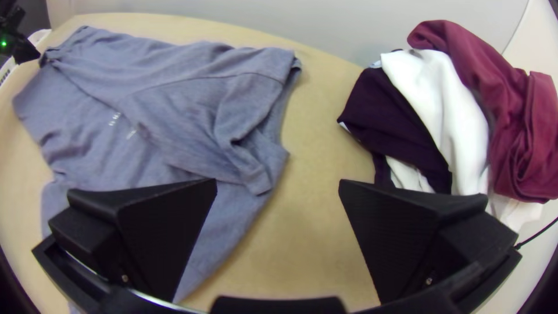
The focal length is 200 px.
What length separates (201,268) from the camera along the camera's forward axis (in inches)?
4.96

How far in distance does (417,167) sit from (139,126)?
0.30 m

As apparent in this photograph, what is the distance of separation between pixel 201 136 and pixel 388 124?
198 millimetres

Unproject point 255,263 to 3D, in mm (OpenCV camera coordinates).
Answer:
(-21, 113, 146)

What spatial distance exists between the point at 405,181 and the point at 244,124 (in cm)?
19.5

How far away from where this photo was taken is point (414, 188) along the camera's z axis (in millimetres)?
182

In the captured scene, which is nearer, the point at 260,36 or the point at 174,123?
the point at 174,123

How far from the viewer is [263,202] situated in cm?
17.7

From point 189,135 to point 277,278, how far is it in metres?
0.16

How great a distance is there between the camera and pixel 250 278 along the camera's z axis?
0.450 ft

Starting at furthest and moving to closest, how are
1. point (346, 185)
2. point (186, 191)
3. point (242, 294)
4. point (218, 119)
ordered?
1. point (218, 119)
2. point (242, 294)
3. point (346, 185)
4. point (186, 191)

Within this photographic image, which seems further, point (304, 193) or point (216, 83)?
point (216, 83)

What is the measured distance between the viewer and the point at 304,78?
12.55 inches

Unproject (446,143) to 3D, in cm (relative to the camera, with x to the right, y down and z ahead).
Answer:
(14.8, 0.9, 13.1)

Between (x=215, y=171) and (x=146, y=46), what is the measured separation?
10.00 inches

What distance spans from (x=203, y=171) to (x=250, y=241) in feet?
0.25

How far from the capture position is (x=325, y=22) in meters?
0.45

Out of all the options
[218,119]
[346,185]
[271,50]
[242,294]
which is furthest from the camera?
[271,50]

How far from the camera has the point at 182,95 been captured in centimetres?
20.7

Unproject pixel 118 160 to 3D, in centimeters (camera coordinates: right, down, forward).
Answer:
(-17.4, 2.9, 16.2)

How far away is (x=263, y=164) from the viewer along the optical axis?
0.19 m

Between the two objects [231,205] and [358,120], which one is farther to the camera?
[358,120]

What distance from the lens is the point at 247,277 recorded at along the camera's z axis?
0.14m
